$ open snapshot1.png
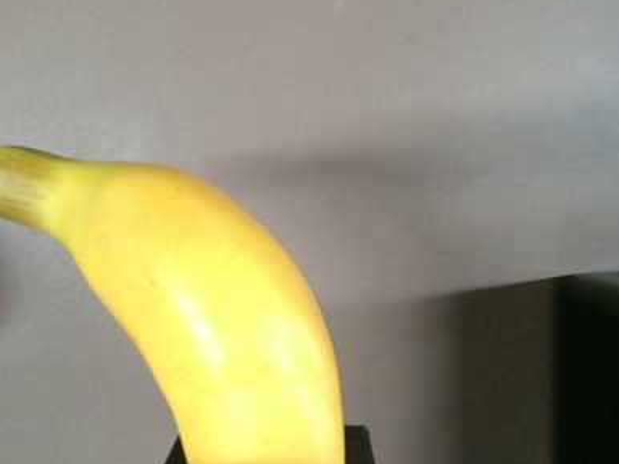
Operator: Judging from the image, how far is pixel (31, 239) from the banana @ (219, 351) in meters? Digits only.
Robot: 0.204
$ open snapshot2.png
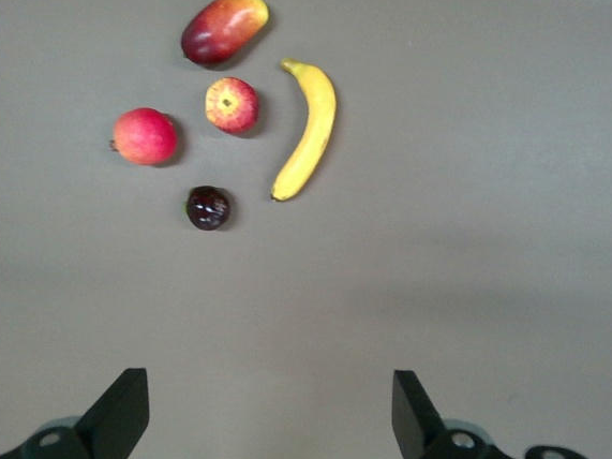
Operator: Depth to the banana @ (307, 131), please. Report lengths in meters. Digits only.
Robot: 0.551
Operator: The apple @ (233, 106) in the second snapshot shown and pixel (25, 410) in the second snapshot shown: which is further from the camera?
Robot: pixel (25, 410) in the second snapshot shown
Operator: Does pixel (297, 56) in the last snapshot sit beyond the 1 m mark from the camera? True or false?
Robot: false
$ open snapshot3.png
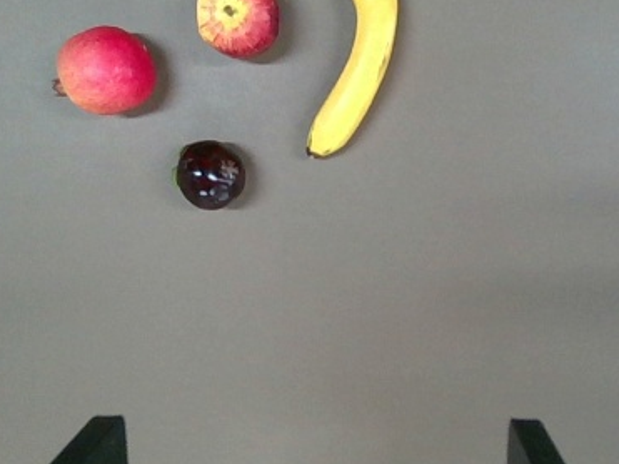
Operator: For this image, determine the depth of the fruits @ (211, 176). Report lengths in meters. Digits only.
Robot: 0.559
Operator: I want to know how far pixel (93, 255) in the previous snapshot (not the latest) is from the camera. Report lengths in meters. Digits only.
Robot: 0.615
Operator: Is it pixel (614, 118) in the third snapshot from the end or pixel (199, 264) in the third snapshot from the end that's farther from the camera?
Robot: pixel (614, 118) in the third snapshot from the end
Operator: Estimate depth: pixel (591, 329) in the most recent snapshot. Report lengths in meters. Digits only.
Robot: 0.593
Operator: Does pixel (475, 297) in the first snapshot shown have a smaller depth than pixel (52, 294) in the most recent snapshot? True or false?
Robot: true
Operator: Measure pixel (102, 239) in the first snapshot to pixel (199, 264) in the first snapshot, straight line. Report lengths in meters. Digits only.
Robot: 0.023
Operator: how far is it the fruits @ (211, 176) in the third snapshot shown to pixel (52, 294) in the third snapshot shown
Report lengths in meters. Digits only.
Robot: 0.219
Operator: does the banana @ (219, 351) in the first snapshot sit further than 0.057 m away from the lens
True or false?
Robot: true
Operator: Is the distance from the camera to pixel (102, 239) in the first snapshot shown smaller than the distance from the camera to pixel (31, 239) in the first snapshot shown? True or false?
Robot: true
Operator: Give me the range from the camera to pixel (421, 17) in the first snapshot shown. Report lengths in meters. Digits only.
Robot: 0.293
